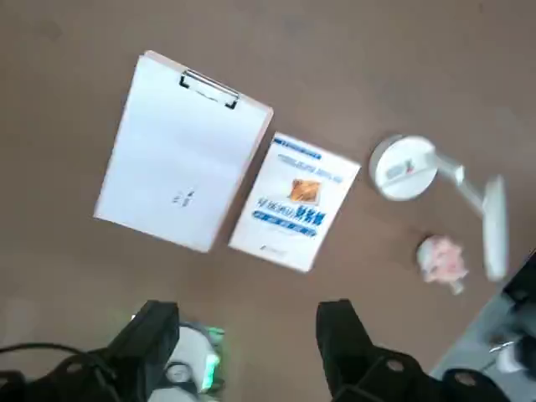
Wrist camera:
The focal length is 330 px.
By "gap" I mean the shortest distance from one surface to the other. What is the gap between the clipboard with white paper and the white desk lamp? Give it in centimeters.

19.4

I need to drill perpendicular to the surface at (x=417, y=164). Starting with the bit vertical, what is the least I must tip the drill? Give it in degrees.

4

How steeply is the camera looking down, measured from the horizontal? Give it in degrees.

67

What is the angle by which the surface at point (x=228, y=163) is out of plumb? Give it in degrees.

89

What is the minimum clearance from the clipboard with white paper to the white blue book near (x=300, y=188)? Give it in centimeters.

1.8

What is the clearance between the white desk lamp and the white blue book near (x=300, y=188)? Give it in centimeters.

2.2

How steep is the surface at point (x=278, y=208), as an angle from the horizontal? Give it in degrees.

3

